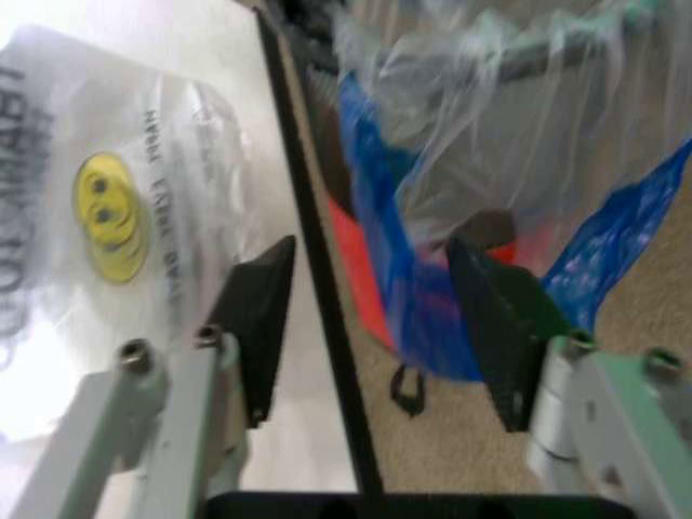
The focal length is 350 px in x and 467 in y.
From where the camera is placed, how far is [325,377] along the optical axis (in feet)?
1.84

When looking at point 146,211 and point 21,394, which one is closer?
point 21,394

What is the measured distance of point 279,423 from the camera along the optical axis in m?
0.48

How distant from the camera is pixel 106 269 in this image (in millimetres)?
355

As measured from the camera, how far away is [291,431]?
48.5cm

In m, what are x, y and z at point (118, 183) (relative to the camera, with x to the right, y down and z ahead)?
(-0.266, -0.070, 0.408)

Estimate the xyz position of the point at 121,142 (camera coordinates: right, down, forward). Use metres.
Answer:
(-0.274, -0.111, 0.426)

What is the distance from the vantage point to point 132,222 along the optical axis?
394 millimetres

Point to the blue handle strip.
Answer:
(389, 249)

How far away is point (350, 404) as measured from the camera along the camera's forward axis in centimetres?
56.5

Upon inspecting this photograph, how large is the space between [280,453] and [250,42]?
0.63m

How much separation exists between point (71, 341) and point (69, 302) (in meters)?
0.03

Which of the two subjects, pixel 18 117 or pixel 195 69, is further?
pixel 195 69

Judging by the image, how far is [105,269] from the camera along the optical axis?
0.35 metres

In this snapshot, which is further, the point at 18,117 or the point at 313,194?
the point at 313,194

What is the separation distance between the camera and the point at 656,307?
13.48 inches

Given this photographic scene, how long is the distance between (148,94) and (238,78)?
25.2 cm

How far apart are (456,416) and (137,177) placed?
0.47 metres
